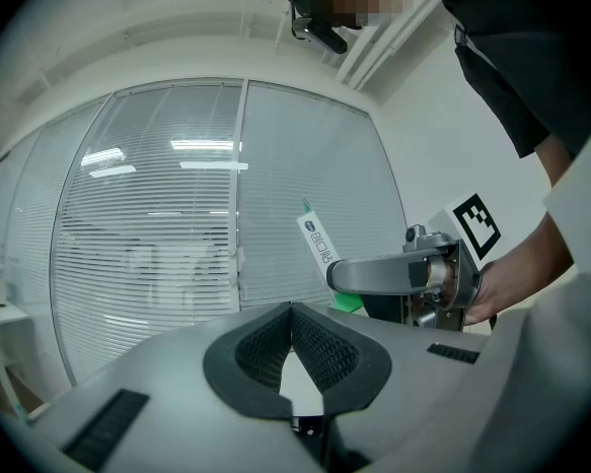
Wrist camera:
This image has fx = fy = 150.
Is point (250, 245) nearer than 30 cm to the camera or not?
No
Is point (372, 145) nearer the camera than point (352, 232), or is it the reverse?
Point (352, 232)
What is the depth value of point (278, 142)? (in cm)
76.6 cm
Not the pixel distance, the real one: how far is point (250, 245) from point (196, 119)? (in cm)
79.2 cm
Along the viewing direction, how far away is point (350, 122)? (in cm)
104.1 cm
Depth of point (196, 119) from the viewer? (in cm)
63.6 cm
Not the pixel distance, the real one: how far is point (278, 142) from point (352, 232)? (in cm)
64.6 cm
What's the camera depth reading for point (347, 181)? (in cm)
86.9 cm
